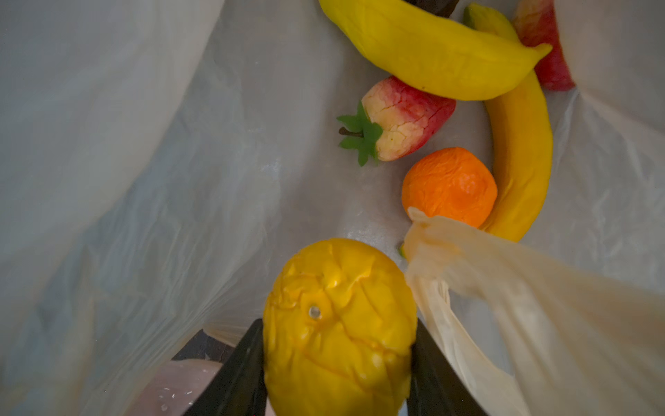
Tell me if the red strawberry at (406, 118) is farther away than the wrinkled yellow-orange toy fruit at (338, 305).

Yes

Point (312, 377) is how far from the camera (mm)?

About 68 millimeters

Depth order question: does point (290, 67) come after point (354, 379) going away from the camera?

Yes

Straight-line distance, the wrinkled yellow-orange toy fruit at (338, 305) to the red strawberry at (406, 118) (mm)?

About 119 millimeters

